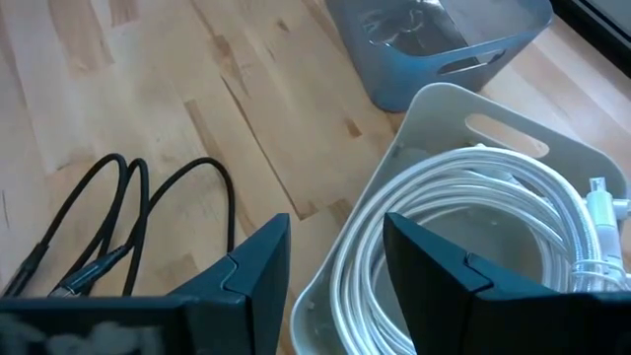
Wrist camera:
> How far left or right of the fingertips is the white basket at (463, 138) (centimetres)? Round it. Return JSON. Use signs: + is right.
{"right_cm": 10}
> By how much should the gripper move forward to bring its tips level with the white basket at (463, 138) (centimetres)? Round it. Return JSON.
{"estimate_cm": 14}
